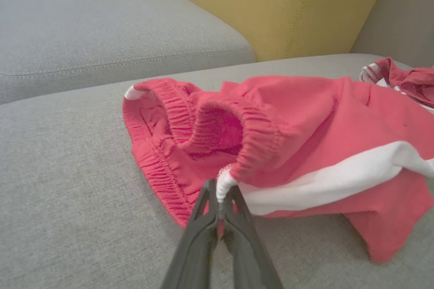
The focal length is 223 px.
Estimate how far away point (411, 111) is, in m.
0.190
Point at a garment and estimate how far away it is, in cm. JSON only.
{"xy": [318, 125], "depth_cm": 13.9}
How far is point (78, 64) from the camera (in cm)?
36.1
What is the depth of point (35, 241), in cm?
12.3
